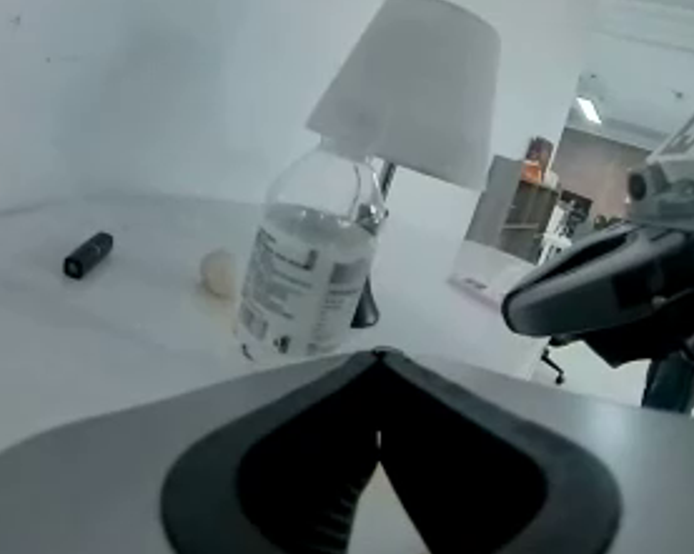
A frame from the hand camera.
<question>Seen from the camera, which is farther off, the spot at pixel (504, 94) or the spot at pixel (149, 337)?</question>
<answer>the spot at pixel (504, 94)</answer>
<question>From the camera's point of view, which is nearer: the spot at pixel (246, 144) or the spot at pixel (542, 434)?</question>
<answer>the spot at pixel (542, 434)</answer>
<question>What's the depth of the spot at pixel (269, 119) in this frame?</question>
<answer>around 645 mm</answer>
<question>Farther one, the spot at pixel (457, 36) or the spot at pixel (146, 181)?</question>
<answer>the spot at pixel (146, 181)</answer>
